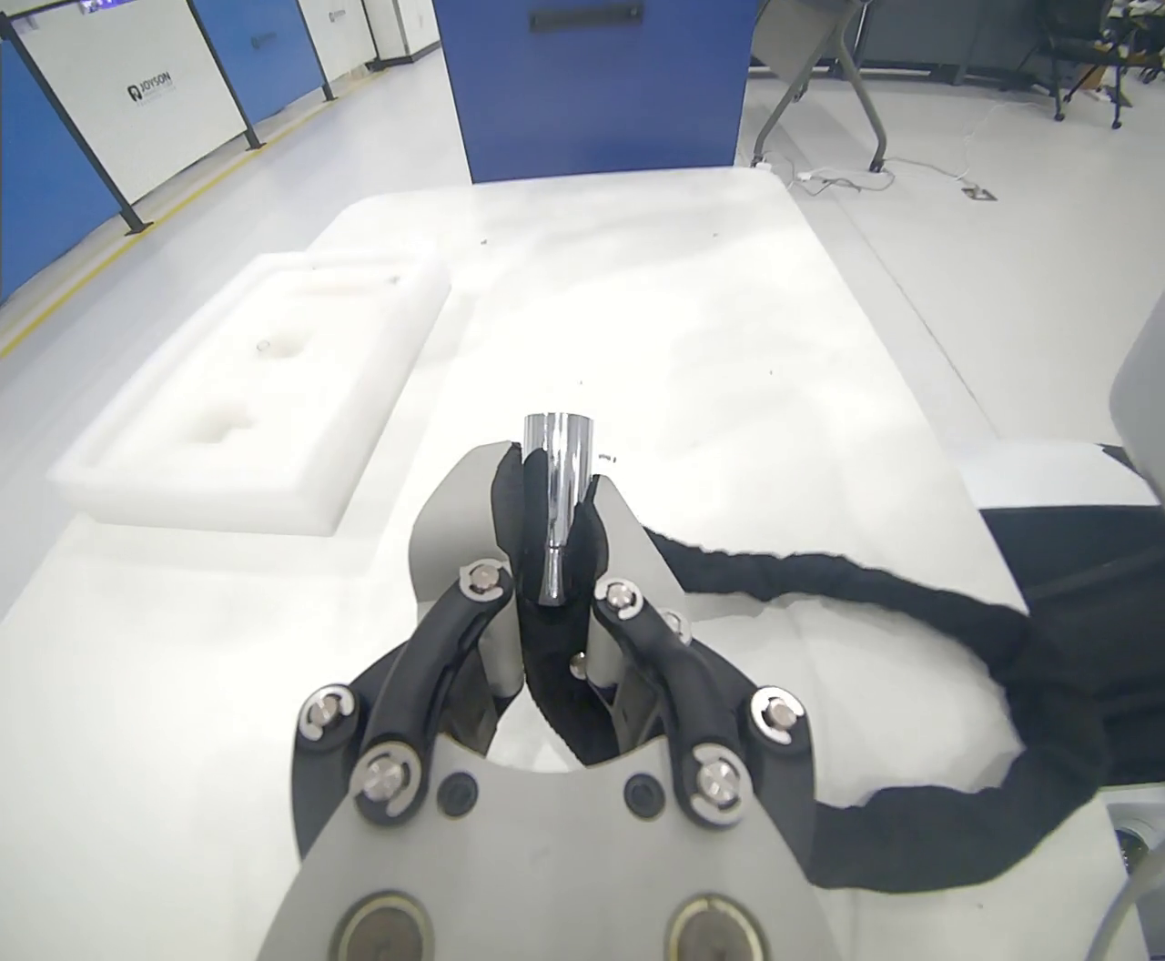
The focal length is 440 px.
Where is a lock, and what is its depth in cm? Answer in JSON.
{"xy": [556, 464], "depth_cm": 11.6}
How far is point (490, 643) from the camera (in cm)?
8.4
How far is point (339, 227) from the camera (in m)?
0.58
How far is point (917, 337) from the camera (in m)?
1.27
